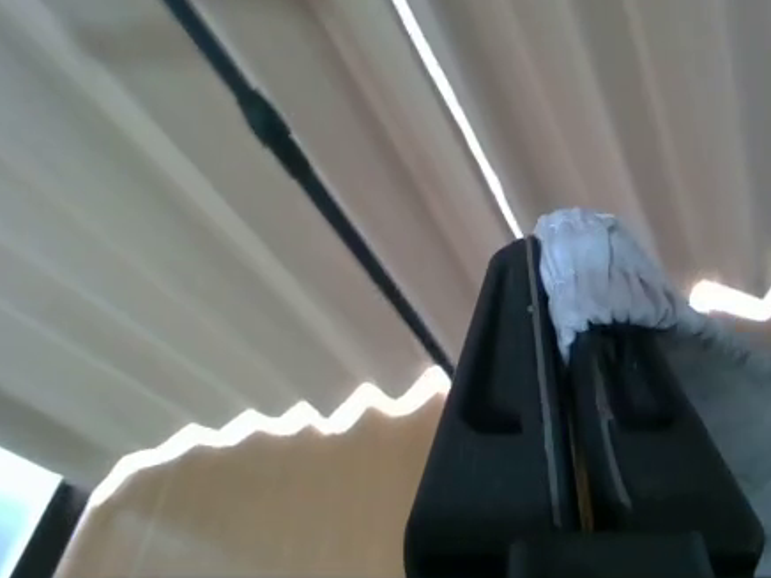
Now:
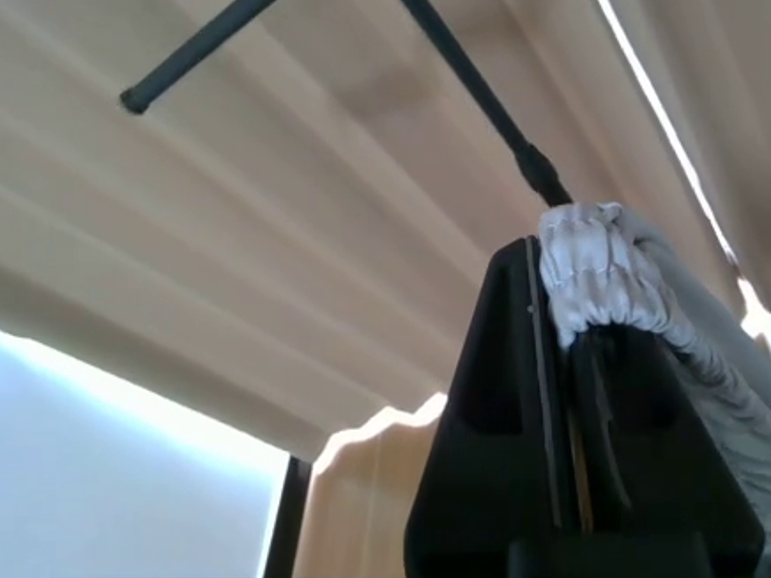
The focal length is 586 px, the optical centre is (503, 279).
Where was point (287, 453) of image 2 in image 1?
[59, 477]
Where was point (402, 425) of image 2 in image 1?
[205, 446]
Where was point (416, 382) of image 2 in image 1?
[224, 396]
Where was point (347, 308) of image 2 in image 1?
[127, 300]
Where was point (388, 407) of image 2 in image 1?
[192, 424]
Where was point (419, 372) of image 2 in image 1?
[220, 388]
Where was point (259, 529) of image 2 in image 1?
out of view
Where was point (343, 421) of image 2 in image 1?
[137, 440]
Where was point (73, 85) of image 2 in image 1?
out of view
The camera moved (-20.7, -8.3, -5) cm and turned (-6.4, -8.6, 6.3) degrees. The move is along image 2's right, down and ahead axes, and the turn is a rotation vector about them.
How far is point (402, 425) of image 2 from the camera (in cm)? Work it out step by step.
In image 1: (205, 446)
Lens distortion: small
Corrected for the turn = (205, 446) rotated by (6.4, 8.6, -6.3) degrees = (329, 394)
Disparity in x = 329 - 402 = -73 px
Pixels from centre = 329 - 503 = -174 px
Depth = (focal length · move right - pixels from centre · move ahead) / disparity = (586 · (-20.7) - (-174) · (-5)) / (-73) = (-12130.2 - 870) / (-73) = -13000.2 / (-73) = 178.1 cm
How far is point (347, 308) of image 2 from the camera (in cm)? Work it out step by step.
In image 1: (127, 300)
Lens distortion: small
Corrected for the turn = (127, 300) rotated by (6.4, 8.6, -6.3) degrees = (242, 269)
Disparity in x = 242 - 347 = -105 px
Pixels from centre = 242 - 503 = -261 px
Depth = (focal length · move right - pixels from centre · move ahead) / disparity = (586 · (-20.7) - (-261) · (-5)) / (-105) = (-12130.2 - 1305) / (-105) = -13435.2 / (-105) = 128.0 cm
